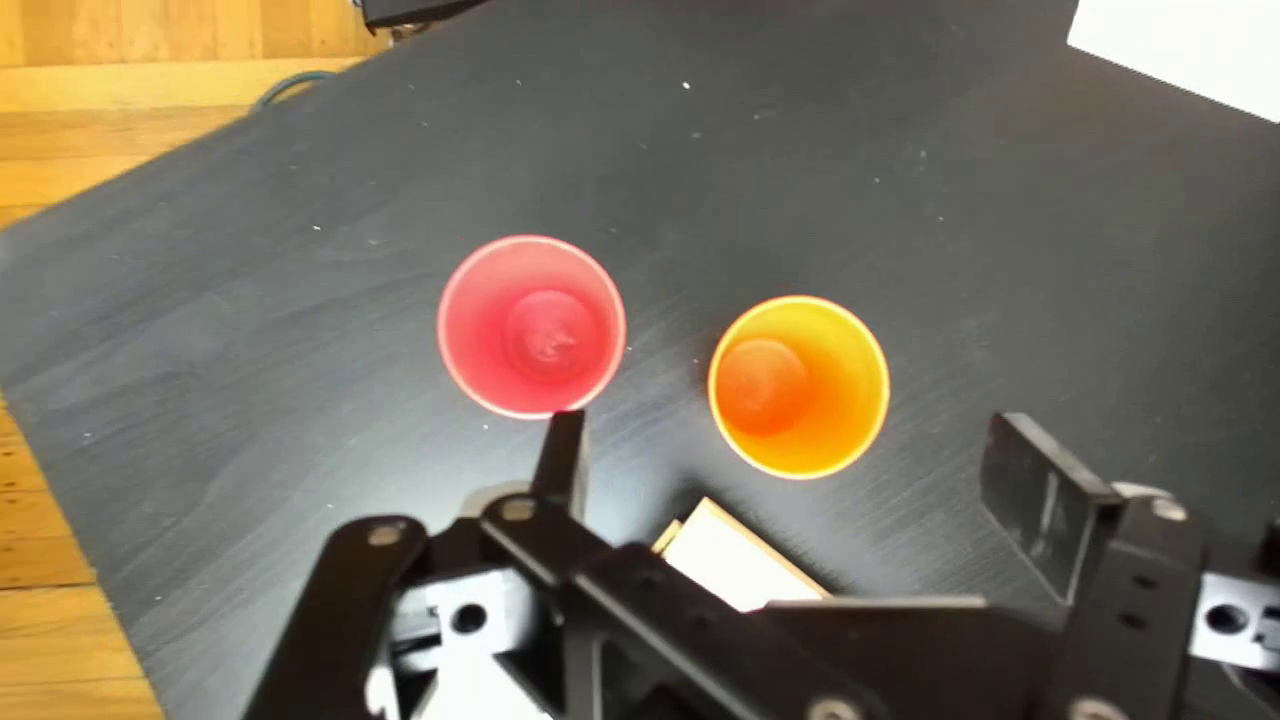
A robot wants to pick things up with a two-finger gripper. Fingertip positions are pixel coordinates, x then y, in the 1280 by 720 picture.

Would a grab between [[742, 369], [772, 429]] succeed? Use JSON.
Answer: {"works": false, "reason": "misses"}

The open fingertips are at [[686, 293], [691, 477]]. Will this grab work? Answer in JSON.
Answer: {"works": false, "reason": "slips"}

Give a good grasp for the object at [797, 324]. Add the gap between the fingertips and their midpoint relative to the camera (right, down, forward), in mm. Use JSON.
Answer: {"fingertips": [[781, 481], [790, 293]], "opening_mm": 90, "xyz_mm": [68, 12, 350]}

